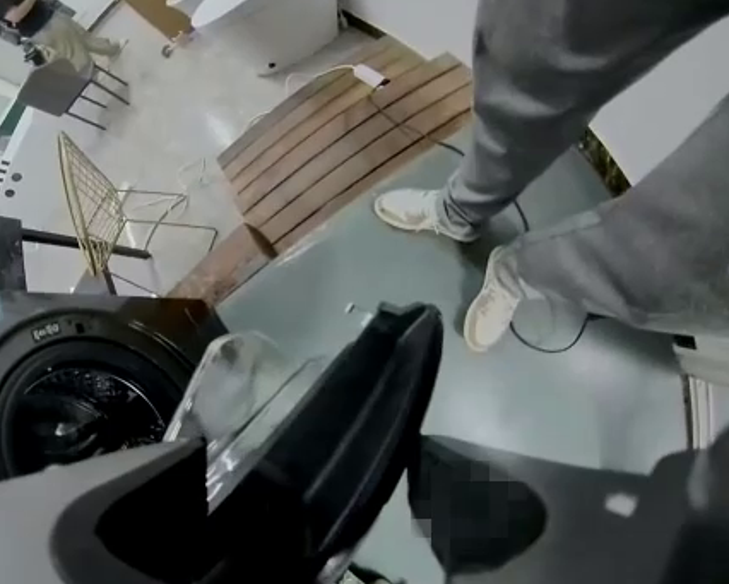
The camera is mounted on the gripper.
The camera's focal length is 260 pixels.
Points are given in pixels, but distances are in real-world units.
The distance of point (320, 192) from point (466, 312) is about 22.5in.
The photo places point (519, 314) at a depth of 25.4in.
Seen from the camera, of point (466, 312) and point (320, 192) the further one is point (320, 192).
